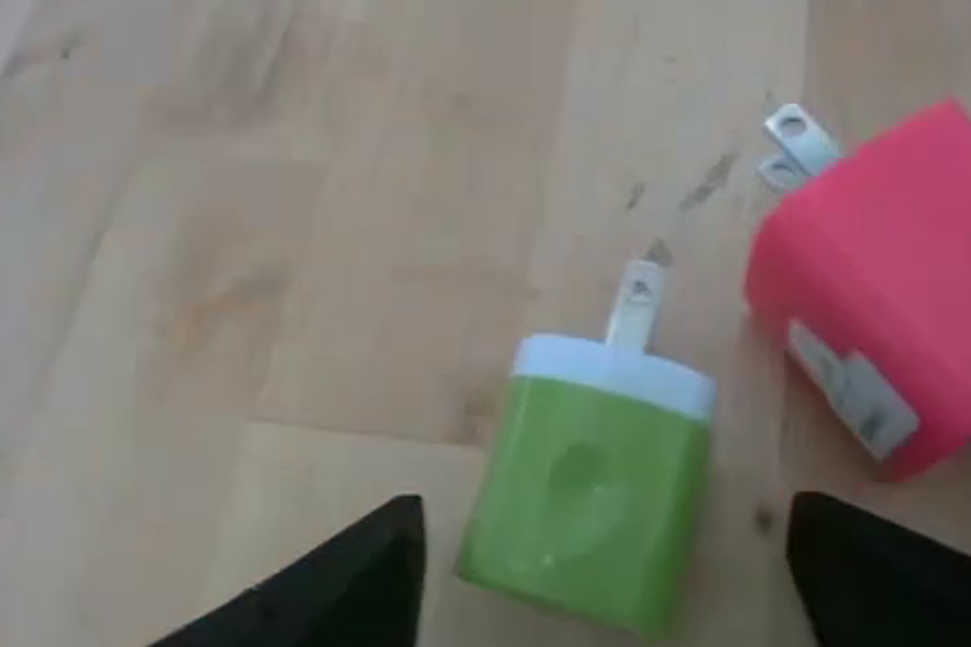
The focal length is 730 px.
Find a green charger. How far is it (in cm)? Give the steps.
Location: (584, 515)
Endpoints: (506, 407), (707, 466)
Apparent span = sqrt((707 - 506)^2 + (466 - 407)^2) = 209 px
True span: about 2.7 cm
Depth = focal length * true span / apparent span = 730 * 2.7 / 209 = 9.4 cm
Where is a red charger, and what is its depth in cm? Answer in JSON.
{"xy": [940, 294], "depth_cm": 8.7}
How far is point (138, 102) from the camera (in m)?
0.166
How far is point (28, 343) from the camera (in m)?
0.148
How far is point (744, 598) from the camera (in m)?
0.110
